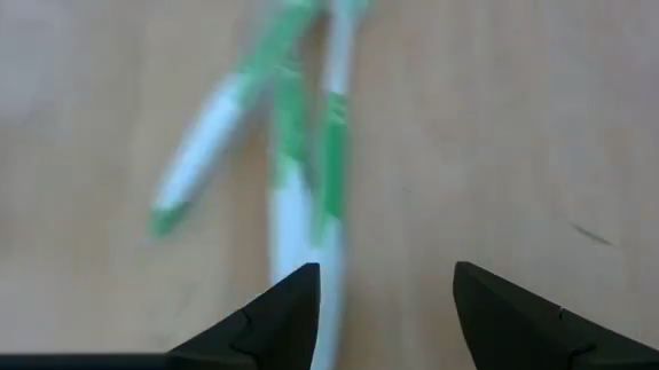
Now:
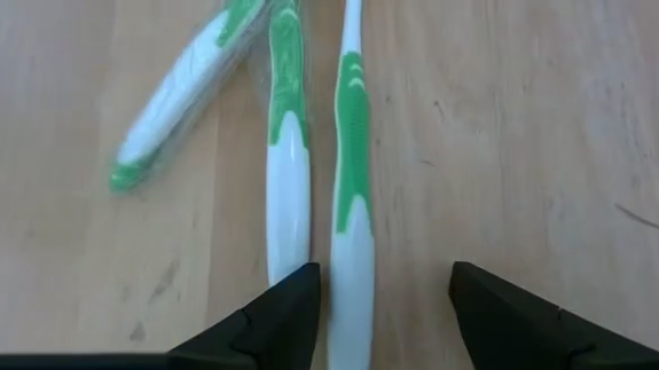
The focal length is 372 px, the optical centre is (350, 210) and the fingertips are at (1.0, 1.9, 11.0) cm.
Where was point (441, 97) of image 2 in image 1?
[420, 132]
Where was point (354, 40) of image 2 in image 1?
[340, 83]
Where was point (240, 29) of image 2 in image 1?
[258, 90]
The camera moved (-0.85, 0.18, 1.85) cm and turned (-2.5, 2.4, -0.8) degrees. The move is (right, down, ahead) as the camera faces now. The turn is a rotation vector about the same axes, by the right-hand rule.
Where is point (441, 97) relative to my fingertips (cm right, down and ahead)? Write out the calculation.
Match in image 1: (420, 132)
Lens distortion: small
Without the rotation = (420, 132) rotated by (2.5, -2.4, 0.8) degrees = (406, 116)
Parallax in x = 406 - 441 = -35 px
Pixels from centre = 406 - 350 = 56 px
Depth = (focal length * move right - pixels from centre * move ahead) / parallax = (372 * (-0.85) - 56 * 1.85) / (-35) = (-316.2 - 103.6) / (-35) = -419.8 / (-35) = 12.0 cm
Right of the camera = (x - centre x) * depth / focal length = (441 - 350) * 12.0 / 372 = 2.9 cm
Down from the camera = (y - centre y) * depth / focal length = (97 - 210) * 12.0 / 372 = -3.6 cm
From the fingertips = (right, down, depth) - fingertips = (2.9, -3.6, 12.0) - (1.0, 1.9, 11.0) = (1.9, -5.5, 1.0) cm
Would the fingertips close on that exact spot? no
